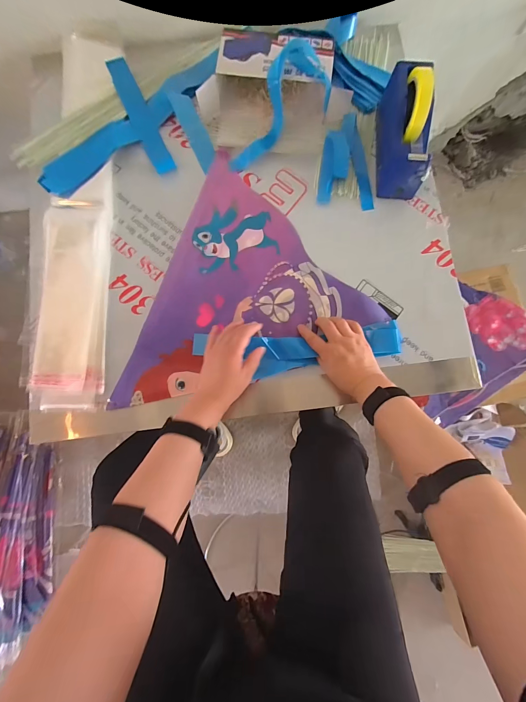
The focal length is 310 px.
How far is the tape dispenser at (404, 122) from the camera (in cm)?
54.9
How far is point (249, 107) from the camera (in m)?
0.55
